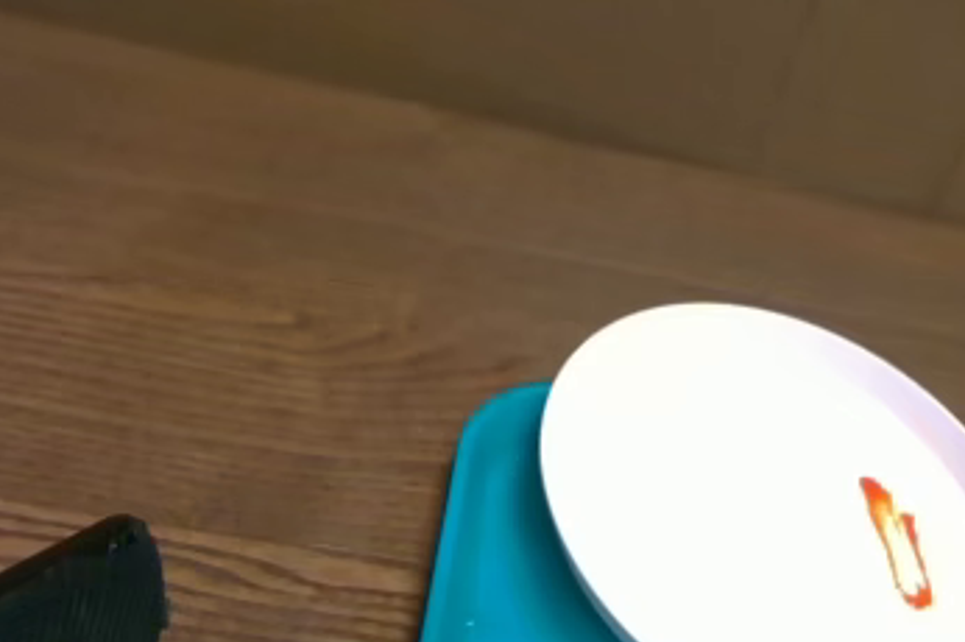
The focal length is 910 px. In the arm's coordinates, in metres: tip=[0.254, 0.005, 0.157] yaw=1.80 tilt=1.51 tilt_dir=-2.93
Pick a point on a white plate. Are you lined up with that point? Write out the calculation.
White plate: at (723, 422)
Going straight down, the gripper lands: below the picture
Error right in the picture ≈ 0.093 m
Error up in the picture ≈ 0.221 m
Picture right, in the arm's axes = (cos(yaw), sin(yaw)) = (cos(1.80), sin(1.80)) = (-0.227, 0.974)
Picture up, in the arm's axes = (-sin(yaw), cos(yaw)) = (-0.974, -0.227)
Move = error right × picture right + error up × picture up = 0.093 × (-0.227, 0.974) + 0.221 × (-0.974, -0.227) = (-0.236, 0.040) m
New position = tip + move = (0.254, 0.005) + (-0.236, 0.040) = (0.018, 0.045) m
Distance to move = √((-0.236)² + 0.040²) = 0.239 m
Lined up (within 0.02 m)? 0.239 ≥ 0.02, so no
